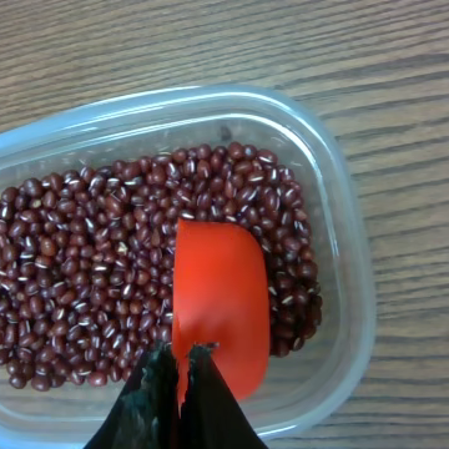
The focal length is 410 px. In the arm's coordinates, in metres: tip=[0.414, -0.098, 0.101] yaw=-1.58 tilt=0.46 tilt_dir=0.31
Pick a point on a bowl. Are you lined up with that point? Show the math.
Bowl: at (129, 126)
Spot straight below the gripper: (221, 294)
Gap right in the picture ≈ -0.027 m
Gap up in the picture ≈ 0.068 m
Picture right, in the arm's axes = (cos(yaw), sin(yaw)) = (cos(-1.58), sin(-1.58)) = (-0.009, -1.000)
Picture up, in the arm's axes = (-sin(yaw), cos(yaw)) = (1.000, -0.009)
Move = gap right * picture right + gap up * picture up = -0.027 * (-0.009, -1.000) + 0.068 * (1.000, -0.009) = (0.068, 0.026) m
New position = tip + move = (0.414, -0.098) + (0.068, 0.026) = (0.482, -0.072) m
Distance to move = sqrt(0.068^2 + 0.026^2) = 0.073 m
Lined up (within 0.02 m)? 0.073 >= 0.02, so no
